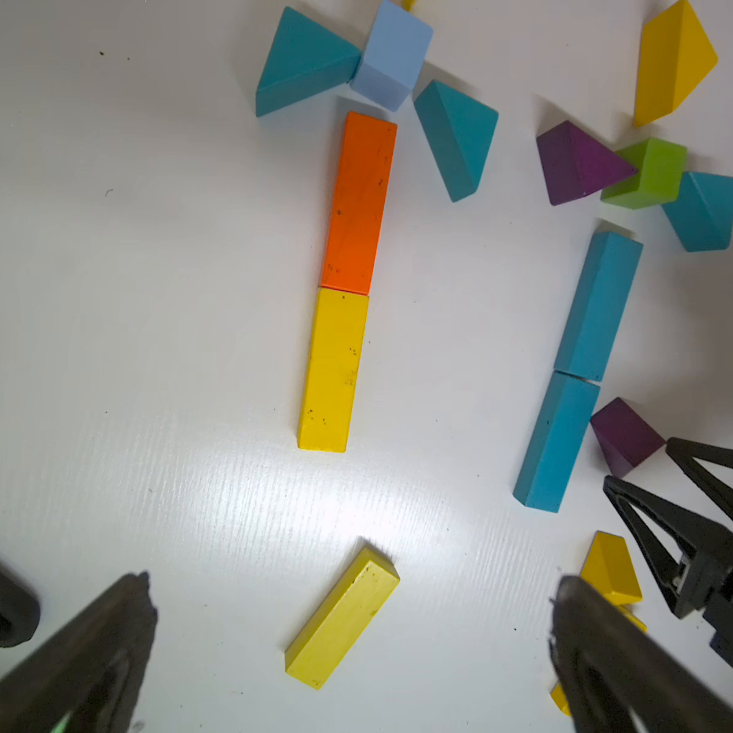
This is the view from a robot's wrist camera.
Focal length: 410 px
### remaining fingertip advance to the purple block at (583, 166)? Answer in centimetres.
20 centimetres

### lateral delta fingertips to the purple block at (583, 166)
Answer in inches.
right 5 inches

